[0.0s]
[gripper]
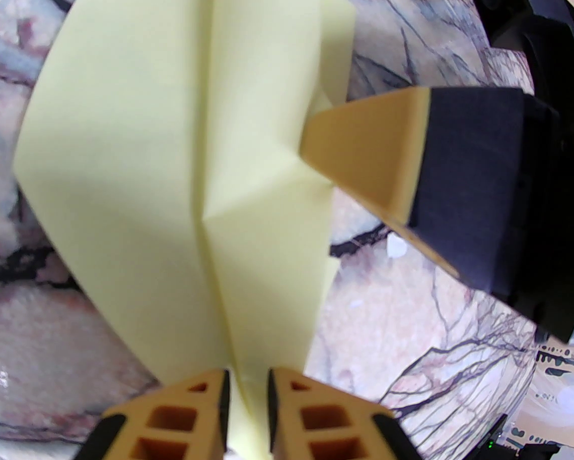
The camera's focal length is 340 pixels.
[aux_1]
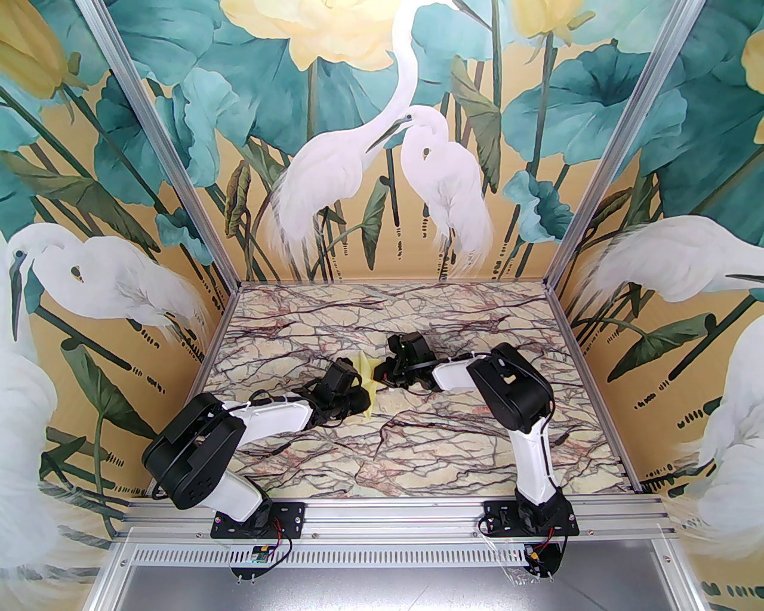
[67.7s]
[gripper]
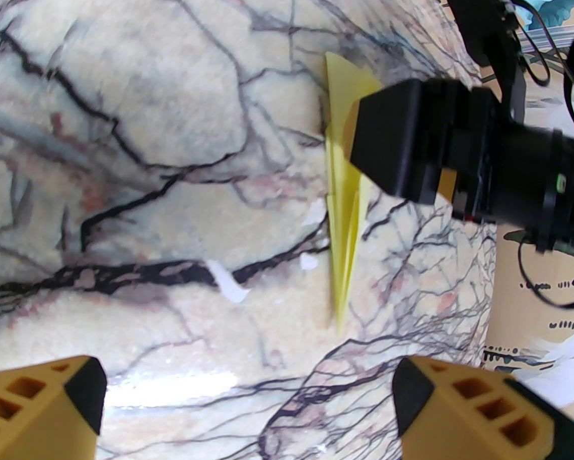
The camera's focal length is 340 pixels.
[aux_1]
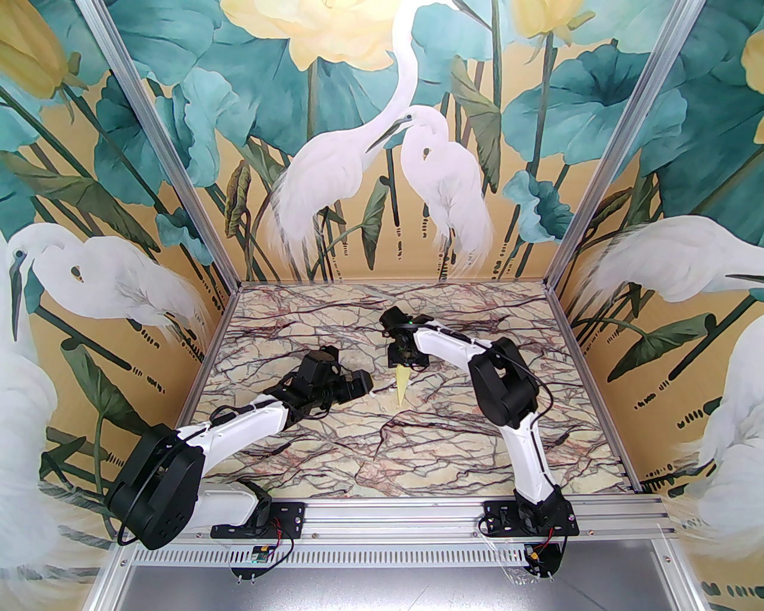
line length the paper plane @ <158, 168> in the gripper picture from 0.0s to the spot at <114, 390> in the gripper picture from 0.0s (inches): 2.6
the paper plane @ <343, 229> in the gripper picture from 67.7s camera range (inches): 8.9
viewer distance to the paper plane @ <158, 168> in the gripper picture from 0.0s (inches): 3.3
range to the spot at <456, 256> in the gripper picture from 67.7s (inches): 15.5
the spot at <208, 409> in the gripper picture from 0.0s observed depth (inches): 2.6
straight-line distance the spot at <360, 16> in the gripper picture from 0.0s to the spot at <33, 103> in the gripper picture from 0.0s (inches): 5.2
